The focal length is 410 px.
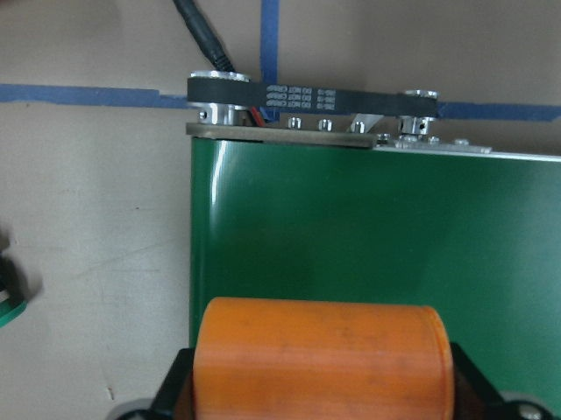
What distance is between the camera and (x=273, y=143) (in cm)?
17.3

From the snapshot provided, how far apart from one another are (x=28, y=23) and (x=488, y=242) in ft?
0.864

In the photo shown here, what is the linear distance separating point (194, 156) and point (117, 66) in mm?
93

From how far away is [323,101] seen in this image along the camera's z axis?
0.595 ft

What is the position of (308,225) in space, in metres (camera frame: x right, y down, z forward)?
(0.012, 0.006, 0.184)

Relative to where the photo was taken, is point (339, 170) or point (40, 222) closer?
point (339, 170)

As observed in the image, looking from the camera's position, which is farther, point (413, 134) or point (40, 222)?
point (40, 222)

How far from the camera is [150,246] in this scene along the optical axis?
0.831 feet

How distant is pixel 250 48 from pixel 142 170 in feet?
0.310

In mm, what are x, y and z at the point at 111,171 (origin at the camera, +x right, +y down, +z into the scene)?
(-101, -24, 240)

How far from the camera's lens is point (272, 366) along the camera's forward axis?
13.3 centimetres

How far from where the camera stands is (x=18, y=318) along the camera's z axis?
25.7cm

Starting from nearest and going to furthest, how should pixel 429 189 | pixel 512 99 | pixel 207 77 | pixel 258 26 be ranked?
1. pixel 207 77
2. pixel 429 189
3. pixel 258 26
4. pixel 512 99

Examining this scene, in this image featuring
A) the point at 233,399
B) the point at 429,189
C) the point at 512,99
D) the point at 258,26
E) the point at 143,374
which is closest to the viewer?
the point at 233,399

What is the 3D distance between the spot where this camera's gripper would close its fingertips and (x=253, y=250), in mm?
53

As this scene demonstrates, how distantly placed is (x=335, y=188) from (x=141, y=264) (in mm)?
142

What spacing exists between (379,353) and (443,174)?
0.298ft

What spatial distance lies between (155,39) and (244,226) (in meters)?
0.122

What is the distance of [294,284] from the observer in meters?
0.191

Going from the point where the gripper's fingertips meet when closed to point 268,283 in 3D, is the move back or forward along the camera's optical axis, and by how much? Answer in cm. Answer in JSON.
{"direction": "forward", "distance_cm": 2.9}

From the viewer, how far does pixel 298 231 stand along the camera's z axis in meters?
0.184

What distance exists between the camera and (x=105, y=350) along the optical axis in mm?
268

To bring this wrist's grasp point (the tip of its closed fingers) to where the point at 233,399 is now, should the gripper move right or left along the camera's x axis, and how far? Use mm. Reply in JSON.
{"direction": "left", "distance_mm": 28}

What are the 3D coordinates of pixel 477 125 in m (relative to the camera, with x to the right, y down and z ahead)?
(0.120, -0.053, 0.252)

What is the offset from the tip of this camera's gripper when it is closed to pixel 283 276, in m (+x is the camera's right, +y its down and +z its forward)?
(-0.012, -0.027, 0.029)

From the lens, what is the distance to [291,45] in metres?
0.231

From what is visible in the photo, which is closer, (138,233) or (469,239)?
(469,239)
